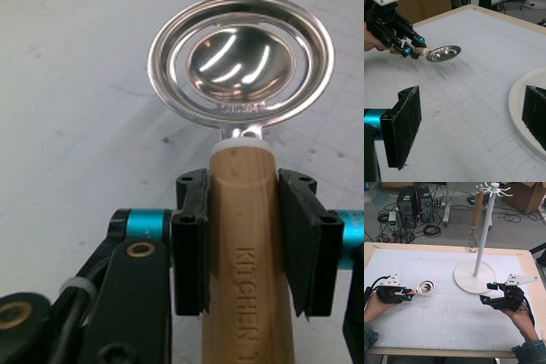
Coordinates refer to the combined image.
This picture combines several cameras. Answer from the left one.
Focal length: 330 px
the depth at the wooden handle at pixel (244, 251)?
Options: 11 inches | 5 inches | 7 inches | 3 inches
3 inches
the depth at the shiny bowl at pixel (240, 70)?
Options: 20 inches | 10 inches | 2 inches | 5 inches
5 inches
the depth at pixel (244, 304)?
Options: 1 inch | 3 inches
3 inches
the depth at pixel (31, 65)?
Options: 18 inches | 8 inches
8 inches
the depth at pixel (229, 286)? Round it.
3 inches
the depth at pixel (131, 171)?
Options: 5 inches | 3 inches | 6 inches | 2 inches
6 inches
